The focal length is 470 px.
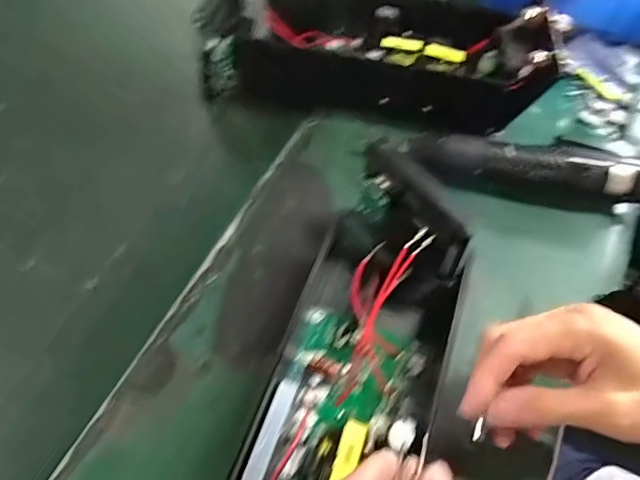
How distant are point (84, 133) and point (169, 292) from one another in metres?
0.77

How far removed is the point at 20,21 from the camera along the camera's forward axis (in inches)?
39.73

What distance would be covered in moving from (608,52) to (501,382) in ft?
1.31

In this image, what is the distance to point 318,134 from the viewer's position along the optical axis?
0.43 metres

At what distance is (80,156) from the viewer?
1214 mm

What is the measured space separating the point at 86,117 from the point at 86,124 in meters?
0.02

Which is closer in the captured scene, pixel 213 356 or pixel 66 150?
pixel 213 356

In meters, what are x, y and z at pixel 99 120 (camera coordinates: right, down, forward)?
(-0.525, -0.287, 1.162)

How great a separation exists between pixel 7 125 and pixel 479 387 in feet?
4.03

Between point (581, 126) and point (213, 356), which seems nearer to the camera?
point (213, 356)

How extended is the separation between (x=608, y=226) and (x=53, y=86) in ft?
3.83

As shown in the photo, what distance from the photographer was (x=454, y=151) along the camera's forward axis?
383 mm

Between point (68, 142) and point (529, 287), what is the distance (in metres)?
1.18

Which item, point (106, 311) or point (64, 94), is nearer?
point (106, 311)

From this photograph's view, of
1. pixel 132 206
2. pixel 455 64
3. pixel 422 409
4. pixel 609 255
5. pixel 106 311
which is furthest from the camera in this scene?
pixel 132 206

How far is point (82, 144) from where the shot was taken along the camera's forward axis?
47.36 inches

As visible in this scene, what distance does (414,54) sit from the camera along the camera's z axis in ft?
1.41

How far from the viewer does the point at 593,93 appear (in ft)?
1.48

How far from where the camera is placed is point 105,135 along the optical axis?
118.9 centimetres

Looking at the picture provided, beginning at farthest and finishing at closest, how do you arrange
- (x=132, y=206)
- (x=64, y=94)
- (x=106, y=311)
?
(x=132, y=206)
(x=64, y=94)
(x=106, y=311)

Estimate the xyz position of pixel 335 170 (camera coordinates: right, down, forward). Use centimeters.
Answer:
(1.5, -6.1, 41.1)

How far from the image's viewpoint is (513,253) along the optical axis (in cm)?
35.9

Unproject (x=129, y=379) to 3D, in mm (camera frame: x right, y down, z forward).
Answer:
(-128, 94, 326)
